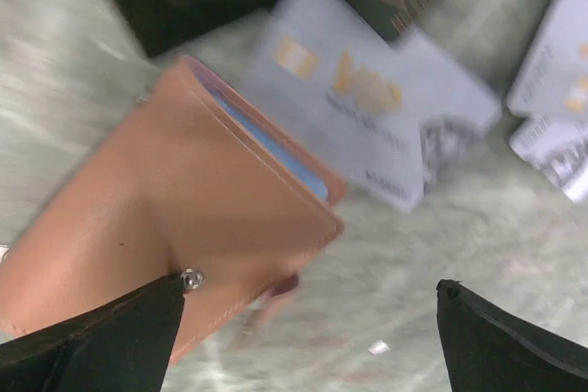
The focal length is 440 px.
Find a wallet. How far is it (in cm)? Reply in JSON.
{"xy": [200, 196], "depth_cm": 13.3}
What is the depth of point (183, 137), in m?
0.125
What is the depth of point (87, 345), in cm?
9.1
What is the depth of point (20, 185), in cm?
13.6
